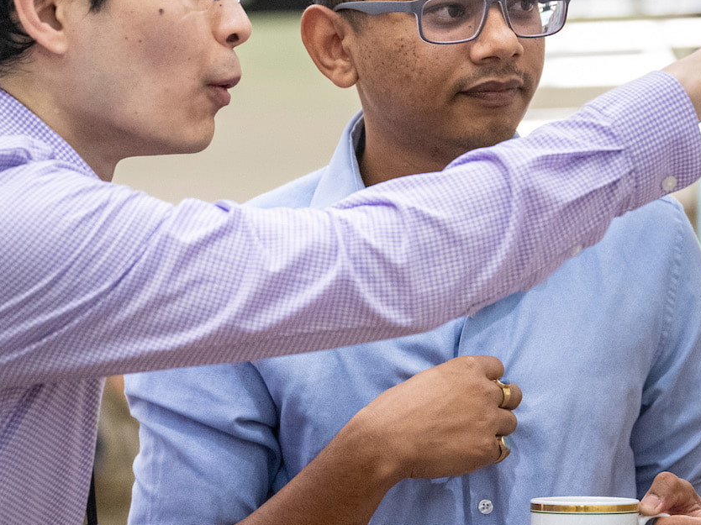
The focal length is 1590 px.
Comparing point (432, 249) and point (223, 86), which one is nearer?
point (432, 249)

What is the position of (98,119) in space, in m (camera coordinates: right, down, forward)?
(-0.21, -0.12, 1.36)

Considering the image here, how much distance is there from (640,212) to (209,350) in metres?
0.57

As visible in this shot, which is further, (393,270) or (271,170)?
(271,170)

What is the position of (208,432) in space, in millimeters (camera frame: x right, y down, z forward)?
(-129, 154, 1451)

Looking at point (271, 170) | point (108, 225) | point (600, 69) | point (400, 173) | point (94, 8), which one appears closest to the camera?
point (108, 225)

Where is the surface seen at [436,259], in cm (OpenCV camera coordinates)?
(6, 0, 114)

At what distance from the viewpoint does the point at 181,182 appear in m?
13.4

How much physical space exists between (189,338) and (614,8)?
9.65 meters

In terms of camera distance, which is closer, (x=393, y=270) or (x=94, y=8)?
(x=393, y=270)

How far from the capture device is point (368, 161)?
5.50 ft

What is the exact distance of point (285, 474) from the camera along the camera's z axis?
149 cm

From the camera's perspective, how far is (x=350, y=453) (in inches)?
49.8

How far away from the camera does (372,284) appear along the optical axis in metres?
1.13

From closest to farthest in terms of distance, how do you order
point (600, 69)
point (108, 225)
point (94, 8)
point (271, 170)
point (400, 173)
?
1. point (108, 225)
2. point (94, 8)
3. point (400, 173)
4. point (600, 69)
5. point (271, 170)

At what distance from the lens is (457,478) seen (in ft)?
4.58

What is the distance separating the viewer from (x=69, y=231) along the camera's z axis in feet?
3.64

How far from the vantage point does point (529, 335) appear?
1443 mm

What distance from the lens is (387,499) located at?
4.62ft

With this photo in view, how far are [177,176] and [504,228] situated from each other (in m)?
12.3

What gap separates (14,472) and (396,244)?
0.34m

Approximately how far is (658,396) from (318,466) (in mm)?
404

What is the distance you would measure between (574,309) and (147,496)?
426 mm
